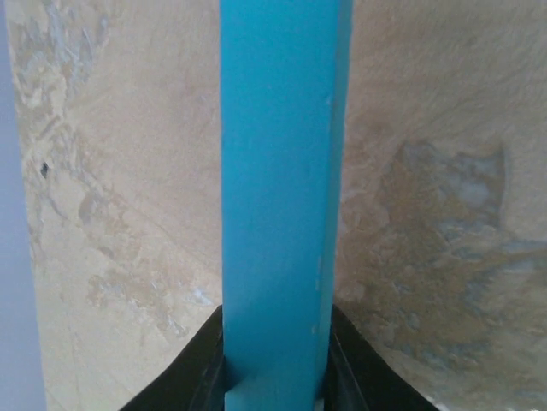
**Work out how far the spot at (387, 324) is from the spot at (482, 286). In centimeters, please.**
2.5 centimeters

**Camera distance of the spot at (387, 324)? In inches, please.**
3.4 inches

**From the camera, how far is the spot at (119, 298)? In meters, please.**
0.156 meters

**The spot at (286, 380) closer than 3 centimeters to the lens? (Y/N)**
N

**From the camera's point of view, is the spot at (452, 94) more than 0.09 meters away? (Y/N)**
N

